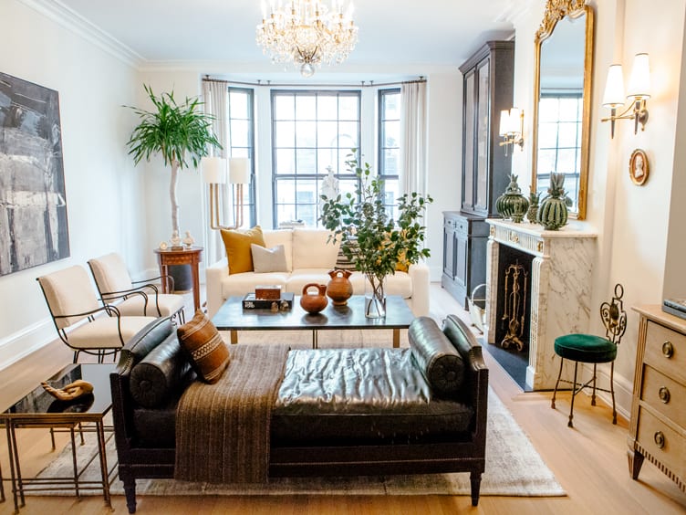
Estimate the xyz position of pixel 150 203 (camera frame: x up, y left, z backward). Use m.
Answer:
(0.73, 2.60, -7.17)

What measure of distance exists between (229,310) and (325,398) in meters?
1.76

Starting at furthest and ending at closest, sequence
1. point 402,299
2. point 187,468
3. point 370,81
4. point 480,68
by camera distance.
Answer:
1. point 370,81
2. point 480,68
3. point 402,299
4. point 187,468

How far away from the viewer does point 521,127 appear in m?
4.61

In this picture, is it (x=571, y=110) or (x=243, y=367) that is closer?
(x=243, y=367)

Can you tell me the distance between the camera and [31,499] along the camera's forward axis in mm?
2416

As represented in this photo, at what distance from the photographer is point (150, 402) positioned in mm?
2250

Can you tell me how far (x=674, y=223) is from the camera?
2.78 meters

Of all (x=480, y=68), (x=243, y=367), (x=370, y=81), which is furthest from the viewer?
(x=370, y=81)

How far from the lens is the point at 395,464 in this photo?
230cm

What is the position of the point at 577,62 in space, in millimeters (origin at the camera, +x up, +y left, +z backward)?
(1345, -1622, -3662)

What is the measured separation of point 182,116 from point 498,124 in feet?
12.3

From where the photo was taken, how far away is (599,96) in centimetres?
346

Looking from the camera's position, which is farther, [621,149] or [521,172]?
[521,172]

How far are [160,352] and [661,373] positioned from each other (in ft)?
7.22

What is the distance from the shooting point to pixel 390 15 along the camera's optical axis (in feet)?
16.4

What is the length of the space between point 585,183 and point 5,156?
13.9 feet

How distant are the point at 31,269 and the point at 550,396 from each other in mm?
4145

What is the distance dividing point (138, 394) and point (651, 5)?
332 cm

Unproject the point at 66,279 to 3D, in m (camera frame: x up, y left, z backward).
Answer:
(-0.16, 1.92, -3.69)

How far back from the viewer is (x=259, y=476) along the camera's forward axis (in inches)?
88.3

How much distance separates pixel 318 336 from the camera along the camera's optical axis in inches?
193

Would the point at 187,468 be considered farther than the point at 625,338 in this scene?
No
